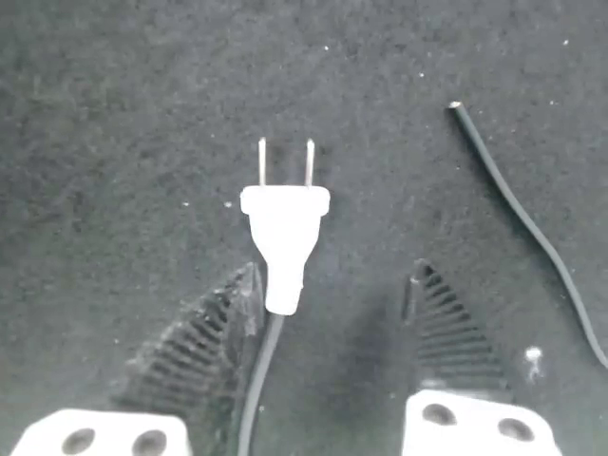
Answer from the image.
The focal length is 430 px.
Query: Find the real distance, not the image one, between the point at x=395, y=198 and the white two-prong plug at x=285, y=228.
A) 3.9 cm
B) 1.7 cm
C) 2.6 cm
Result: A)
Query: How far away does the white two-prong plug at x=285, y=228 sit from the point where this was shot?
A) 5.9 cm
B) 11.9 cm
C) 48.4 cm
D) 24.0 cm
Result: B)
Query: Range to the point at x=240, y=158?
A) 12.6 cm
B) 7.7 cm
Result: A)
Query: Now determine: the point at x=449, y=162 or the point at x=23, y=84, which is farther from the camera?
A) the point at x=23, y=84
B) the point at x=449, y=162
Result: B)
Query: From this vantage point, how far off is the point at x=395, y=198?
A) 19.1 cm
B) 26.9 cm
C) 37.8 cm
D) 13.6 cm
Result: D)
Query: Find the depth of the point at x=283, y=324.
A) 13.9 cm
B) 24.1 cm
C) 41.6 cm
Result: A)
